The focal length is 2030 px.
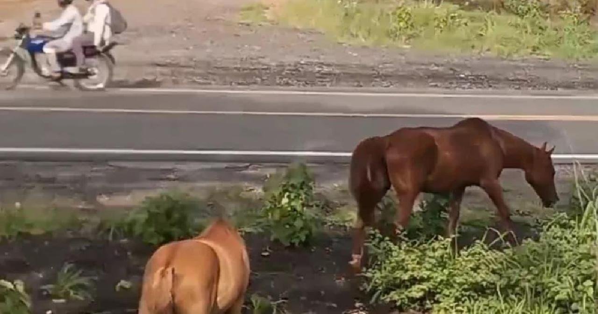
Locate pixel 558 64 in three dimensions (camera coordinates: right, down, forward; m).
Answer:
(3.64, -1.30, 28.50)

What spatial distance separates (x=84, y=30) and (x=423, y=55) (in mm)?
5714

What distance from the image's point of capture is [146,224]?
1296 cm

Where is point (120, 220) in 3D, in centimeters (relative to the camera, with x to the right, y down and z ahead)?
(-120, 43, 1368)

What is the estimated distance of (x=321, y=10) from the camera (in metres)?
28.1

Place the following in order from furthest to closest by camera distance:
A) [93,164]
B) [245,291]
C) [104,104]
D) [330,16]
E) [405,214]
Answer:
[330,16] → [104,104] → [93,164] → [405,214] → [245,291]

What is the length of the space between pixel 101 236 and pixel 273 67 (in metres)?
13.8

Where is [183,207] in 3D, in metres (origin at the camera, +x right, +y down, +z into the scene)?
(-0.74, 0.33, 13.03)

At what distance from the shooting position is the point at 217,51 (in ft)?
89.5

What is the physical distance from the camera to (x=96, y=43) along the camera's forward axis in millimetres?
24344

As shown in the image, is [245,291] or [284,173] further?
[284,173]

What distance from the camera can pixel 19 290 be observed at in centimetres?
1017

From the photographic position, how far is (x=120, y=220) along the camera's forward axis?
13.7 m

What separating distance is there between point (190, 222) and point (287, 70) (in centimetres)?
1396

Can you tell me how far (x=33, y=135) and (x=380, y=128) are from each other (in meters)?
3.62

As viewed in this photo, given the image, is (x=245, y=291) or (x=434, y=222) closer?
(x=245, y=291)

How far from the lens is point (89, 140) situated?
768 inches

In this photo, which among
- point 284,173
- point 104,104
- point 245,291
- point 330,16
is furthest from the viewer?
point 330,16

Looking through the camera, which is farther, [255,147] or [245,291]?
[255,147]

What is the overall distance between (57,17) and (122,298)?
44.2 ft

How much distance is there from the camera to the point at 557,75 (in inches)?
1092

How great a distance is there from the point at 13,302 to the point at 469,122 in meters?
3.61

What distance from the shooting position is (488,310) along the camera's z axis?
1071 cm
